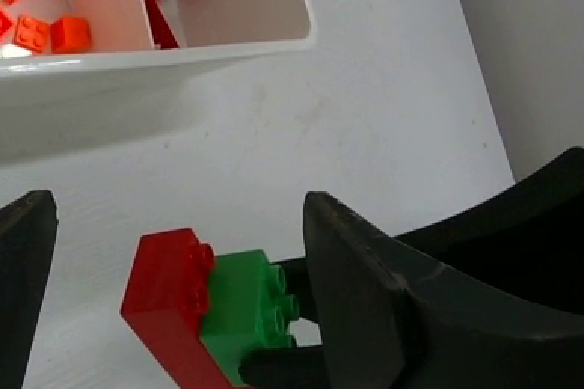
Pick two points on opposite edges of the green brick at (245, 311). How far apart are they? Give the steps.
True size: about 3.1 cm
Edges: (214, 270), (272, 348)
Size in pixels = sqrt((272 - 214)^2 + (348 - 270)^2) = 97 px
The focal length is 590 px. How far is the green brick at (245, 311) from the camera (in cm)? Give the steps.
Distance from the camera = focal length * true size / size in pixels = 590 * 3.1 / 97 = 18.9 cm
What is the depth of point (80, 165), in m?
0.315
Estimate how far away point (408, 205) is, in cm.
50.3
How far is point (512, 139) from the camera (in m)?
0.669
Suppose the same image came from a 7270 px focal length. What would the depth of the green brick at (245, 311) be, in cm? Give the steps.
Distance from the camera = focal length * true size / size in pixels = 7270 * 3.1 / 97 = 232.3 cm
